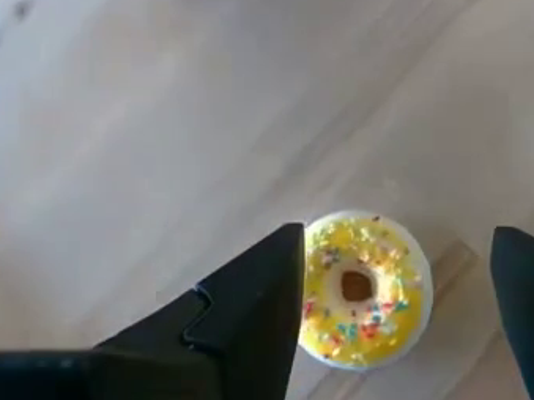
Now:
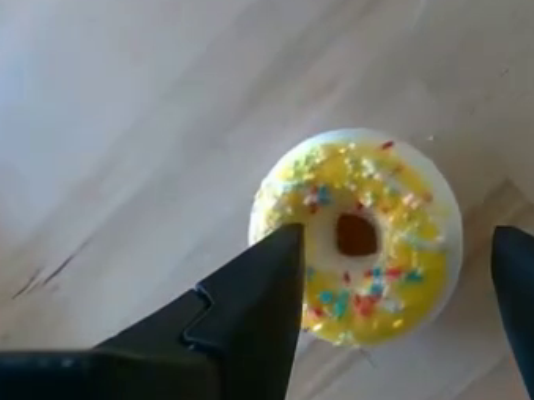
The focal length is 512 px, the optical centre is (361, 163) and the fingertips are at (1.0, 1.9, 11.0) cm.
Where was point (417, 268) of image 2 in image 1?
[403, 300]
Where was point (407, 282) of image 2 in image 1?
[397, 311]
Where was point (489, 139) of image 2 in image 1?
[442, 213]
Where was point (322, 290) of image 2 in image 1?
[337, 323]
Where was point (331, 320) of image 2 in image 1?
[345, 345]
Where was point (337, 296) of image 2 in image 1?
[348, 327]
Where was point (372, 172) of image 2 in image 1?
[368, 237]
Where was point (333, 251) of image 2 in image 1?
[341, 297]
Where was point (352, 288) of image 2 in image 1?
[358, 320]
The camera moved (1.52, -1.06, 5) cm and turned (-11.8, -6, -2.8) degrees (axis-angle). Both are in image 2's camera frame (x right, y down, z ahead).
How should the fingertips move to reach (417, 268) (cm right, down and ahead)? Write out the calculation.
Same point in image 1: (403, 300)
Lens distortion: small
Without the rotation = (403, 300) rotated by (11.8, 6, 2.8) degrees = (451, 196)
Disparity in y = 196 - 268 = -72 px
Pixels from centre = 196 - 163 = 33 px
Depth = (focal length × move down - pixels from centre × move ahead) / disparity = (512 × (-1.06) - 33 × 5) / (-72) = (-542.72 - 165) / (-72) = -707.72 / (-72) = 9.8 cm
Right of the camera = (x - centre x) × depth / focal length = (417 - 361) × 9.8 / 512 = 1.1 cm
Down from the camera = (y - centre y) × depth / focal length = (268 - 163) × 9.8 / 512 = 2.0 cm
From the fingertips = (right, down, depth) - fingertips = (1.1, 2.0, 9.8) - (1.0, 1.9, 11.0) = (0.1, 0.1, -1.2) cm
Would the fingertips close on that exact spot? yes
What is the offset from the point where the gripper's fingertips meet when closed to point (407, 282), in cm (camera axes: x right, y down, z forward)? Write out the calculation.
Same point in image 1: (397, 311)
Lens distortion: small
Without the rotation = (397, 311) rotated by (11.8, 6, 2.8) degrees = (445, 206)
Disparity in y = 206 - 282 = -76 px
Pixels from centre = 206 - 163 = 43 px
Depth = (focal length × move down - pixels from centre × move ahead) / disparity = (512 × (-1.06) - 43 × 5) / (-76) = (-542.72 - 215) / (-76) = -757.72 / (-76) = 10.0 cm
Right of the camera = (x - centre x) × depth / focal length = (407 - 361) × 10.0 / 512 = 0.9 cm
Down from the camera = (y - centre y) × depth / focal length = (282 - 163) × 10.0 / 512 = 2.3 cm
From the fingertips = (right, down, depth) - fingertips = (0.9, 2.3, 10.0) - (1.0, 1.9, 11.0) = (-0.1, 0.4, -1.0) cm
Would the fingertips close on that exact spot? yes
